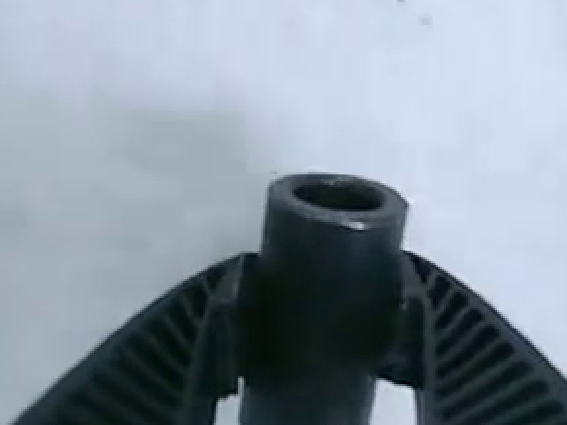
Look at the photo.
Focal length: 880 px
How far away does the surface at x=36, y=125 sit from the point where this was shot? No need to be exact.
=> Close to 16 centimeters.
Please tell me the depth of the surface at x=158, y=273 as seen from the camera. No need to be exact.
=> It's 17 centimeters away.
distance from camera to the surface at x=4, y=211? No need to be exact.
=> The depth is 17 centimeters.
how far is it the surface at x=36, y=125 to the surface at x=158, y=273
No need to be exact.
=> Approximately 4 centimeters.
